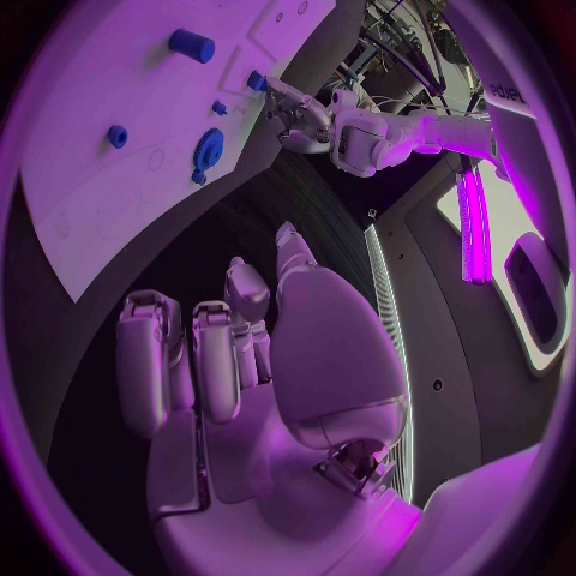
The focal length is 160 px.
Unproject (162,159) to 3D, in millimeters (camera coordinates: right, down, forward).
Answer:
(-145, -123, 137)

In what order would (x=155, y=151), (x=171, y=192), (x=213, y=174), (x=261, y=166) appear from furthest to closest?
(x=261, y=166), (x=213, y=174), (x=171, y=192), (x=155, y=151)

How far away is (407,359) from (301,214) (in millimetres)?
1506

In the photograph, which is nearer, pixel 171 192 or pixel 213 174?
pixel 171 192

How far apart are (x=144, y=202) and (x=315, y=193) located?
2.094 m

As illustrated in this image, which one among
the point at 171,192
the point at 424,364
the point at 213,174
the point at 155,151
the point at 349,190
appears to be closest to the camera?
the point at 155,151

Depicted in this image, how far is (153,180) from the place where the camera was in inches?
5.64

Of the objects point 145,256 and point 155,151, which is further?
point 145,256

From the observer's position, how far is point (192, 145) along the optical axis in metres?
0.173

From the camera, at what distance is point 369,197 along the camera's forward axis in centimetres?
247.1

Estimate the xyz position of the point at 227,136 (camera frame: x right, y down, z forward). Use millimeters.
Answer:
(-103, -222, 236)

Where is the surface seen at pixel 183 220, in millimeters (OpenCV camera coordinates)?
(-217, -116, 297)

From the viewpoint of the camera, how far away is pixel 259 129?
0.336 m

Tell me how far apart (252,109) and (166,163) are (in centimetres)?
19.7

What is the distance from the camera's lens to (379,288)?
193.5cm

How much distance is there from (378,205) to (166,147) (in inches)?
126.15

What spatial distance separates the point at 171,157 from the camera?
0.491ft

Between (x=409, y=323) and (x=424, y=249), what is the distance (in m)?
0.845

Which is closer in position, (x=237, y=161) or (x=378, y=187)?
(x=237, y=161)

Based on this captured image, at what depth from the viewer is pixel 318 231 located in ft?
5.043

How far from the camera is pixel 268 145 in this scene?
488 millimetres

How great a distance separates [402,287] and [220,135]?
211.2 centimetres

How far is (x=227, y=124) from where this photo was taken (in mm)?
209
